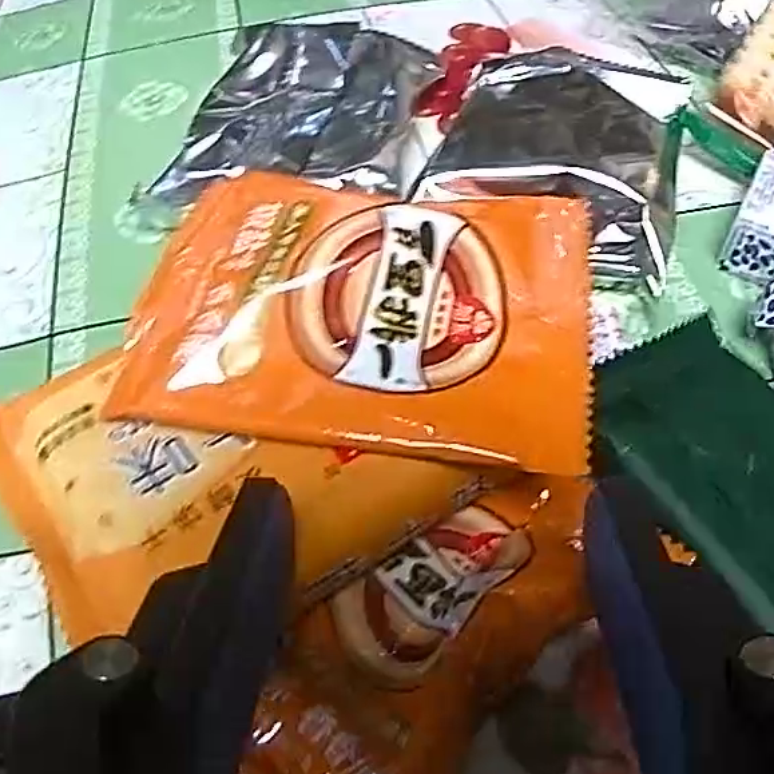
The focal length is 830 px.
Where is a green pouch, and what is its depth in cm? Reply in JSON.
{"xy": [730, 468], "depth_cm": 15.7}
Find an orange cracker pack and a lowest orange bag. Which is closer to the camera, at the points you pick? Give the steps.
Orange cracker pack: at (300, 310), depth ≈ 15.0 cm
Lowest orange bag: at (381, 685), depth ≈ 11.8 cm
Comparison: 11.8 < 15.0
Answer: lowest orange bag
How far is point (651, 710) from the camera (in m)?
0.078
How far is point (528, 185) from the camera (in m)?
0.193
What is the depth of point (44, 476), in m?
0.136
